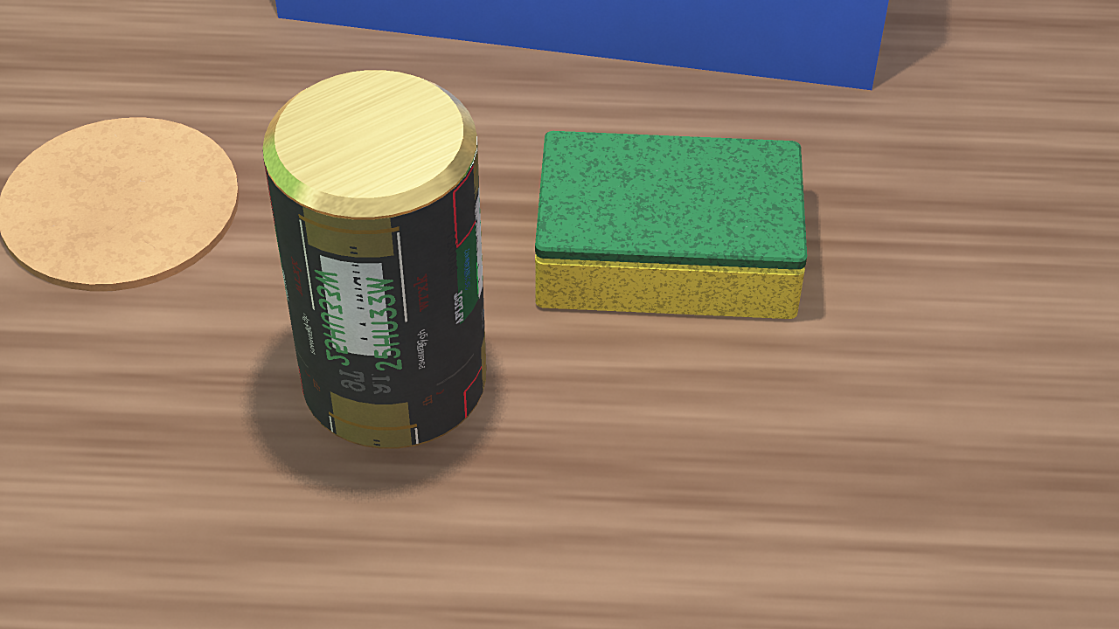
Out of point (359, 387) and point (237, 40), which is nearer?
point (359, 387)

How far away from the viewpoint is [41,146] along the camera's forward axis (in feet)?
2.275

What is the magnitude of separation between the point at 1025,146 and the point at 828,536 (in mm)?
217

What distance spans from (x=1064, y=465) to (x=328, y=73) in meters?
0.342

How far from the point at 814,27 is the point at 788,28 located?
0.011 m

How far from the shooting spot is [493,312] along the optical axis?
0.641 m

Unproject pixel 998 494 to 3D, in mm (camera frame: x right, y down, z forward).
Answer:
(150, 62, 588)

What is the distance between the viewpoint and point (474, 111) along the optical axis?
0.715m

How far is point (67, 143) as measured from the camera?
27.35 inches

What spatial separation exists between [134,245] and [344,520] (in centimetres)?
15.3

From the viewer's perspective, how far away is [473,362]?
588 mm

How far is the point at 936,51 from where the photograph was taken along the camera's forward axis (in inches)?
29.25

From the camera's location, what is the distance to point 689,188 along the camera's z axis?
25.10 inches

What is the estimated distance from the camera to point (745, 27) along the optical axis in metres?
0.713

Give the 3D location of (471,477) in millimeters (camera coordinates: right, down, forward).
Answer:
(-30, 56, 591)

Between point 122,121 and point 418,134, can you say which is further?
point 122,121

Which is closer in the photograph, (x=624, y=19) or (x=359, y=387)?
(x=359, y=387)
